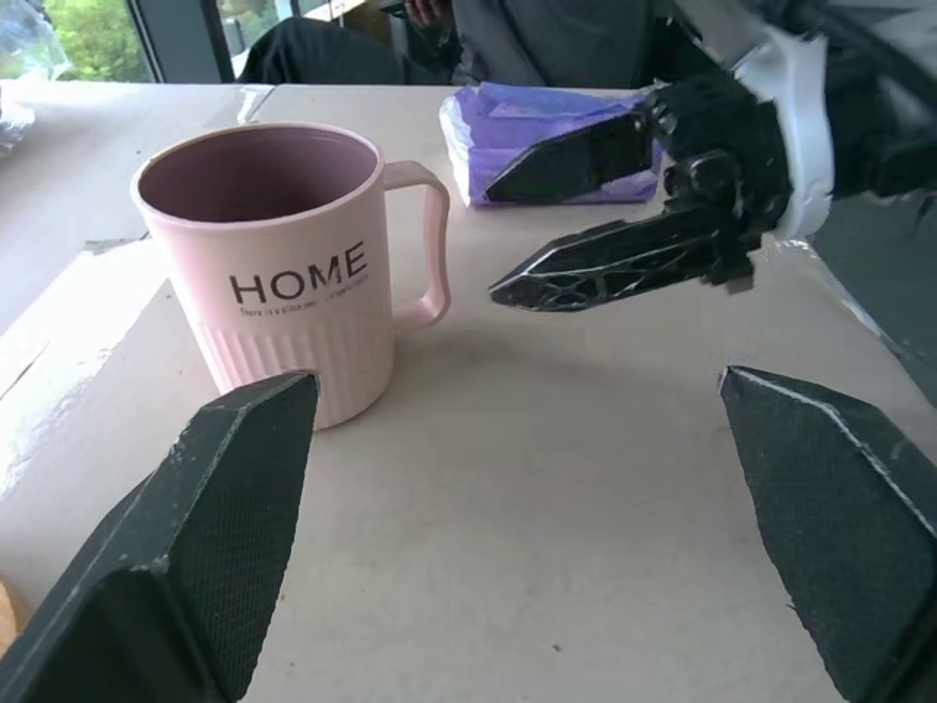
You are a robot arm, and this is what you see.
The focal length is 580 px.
| the mug at <280, 265> distance from viewpoint | 17.2 centimeters |
| the mug at <280, 265> span across | 10.1 centimeters |
